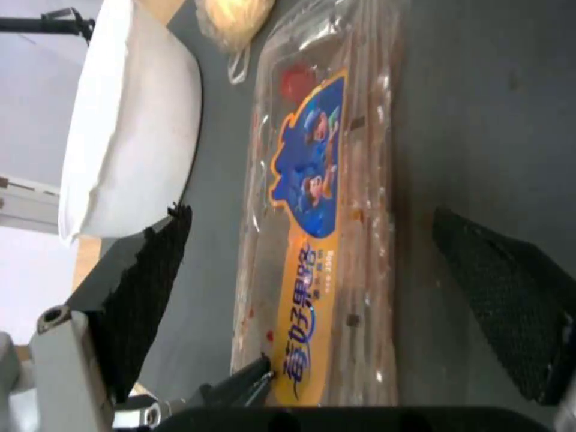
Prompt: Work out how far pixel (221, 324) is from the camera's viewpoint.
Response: Approximately 25.3 cm.

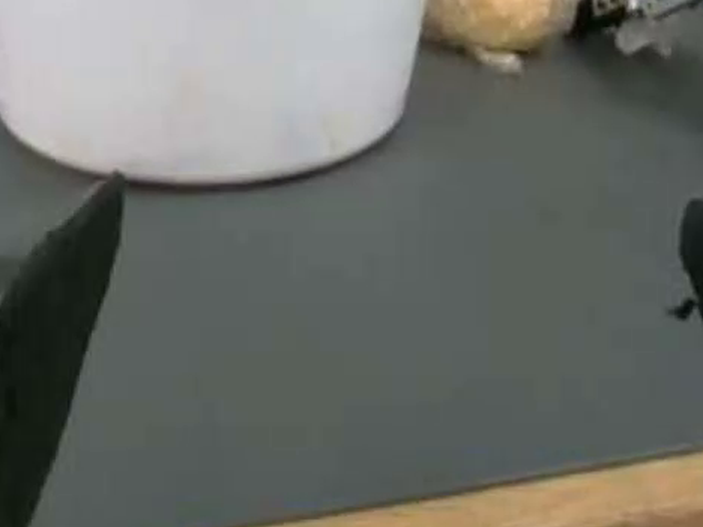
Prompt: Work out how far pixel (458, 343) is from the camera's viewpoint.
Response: Approximately 20.9 cm.

